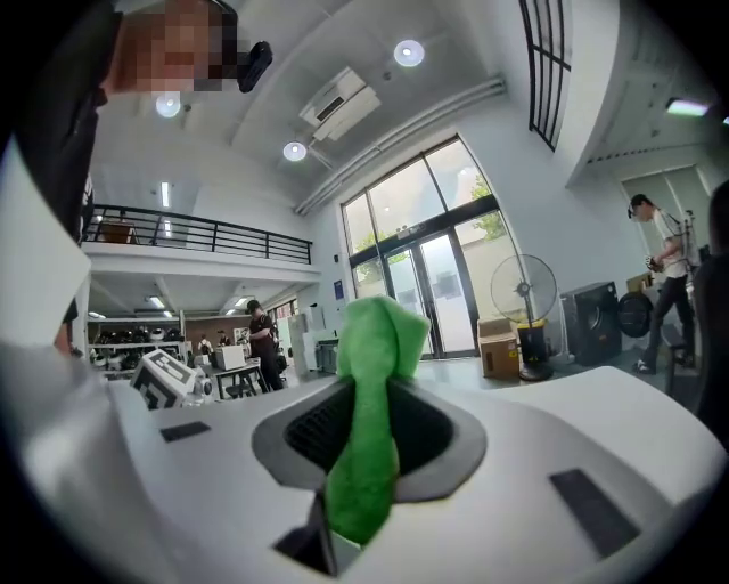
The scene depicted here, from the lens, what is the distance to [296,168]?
4.120m

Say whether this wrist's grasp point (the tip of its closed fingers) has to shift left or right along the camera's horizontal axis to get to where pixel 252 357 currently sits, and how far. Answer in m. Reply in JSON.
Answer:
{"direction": "left", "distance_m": 1.736}

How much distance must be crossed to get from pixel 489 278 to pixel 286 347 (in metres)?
6.191

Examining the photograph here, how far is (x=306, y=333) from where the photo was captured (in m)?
4.326

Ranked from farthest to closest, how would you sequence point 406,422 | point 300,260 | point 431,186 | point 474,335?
point 300,260
point 431,186
point 474,335
point 406,422

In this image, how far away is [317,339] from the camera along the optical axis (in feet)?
14.051

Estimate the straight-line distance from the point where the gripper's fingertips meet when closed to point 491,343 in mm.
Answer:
2482

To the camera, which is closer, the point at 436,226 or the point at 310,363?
the point at 436,226

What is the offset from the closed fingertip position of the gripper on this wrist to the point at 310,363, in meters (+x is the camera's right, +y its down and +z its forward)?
(-1.612, 1.918, 4.116)

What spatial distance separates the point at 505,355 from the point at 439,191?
3211 millimetres

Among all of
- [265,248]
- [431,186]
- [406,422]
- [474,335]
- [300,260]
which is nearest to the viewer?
[406,422]

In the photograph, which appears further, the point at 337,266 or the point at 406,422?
the point at 337,266

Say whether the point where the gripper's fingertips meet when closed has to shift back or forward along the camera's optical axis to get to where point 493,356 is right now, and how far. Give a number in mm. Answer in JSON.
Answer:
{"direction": "forward", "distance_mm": 1767}

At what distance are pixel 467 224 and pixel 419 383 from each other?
355.9 cm

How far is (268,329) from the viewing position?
7.564 ft

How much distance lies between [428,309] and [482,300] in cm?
101.7

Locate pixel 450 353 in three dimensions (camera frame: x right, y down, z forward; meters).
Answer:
(1.522, 1.223, 3.015)

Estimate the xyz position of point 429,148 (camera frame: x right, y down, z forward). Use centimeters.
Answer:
(137.3, -328.3, 323.4)

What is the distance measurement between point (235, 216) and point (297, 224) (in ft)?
5.977

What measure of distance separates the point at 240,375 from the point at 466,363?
11.047 feet

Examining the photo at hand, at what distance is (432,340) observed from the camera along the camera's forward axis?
10.582ft

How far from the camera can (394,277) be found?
3.744 m

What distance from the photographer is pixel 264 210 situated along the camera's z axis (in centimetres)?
396.8

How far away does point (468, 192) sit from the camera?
282.2 cm

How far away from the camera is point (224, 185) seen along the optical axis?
10.258 feet

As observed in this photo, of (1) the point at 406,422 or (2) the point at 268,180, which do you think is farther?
(2) the point at 268,180

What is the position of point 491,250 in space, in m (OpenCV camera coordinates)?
(2.127, -0.689, 2.638)
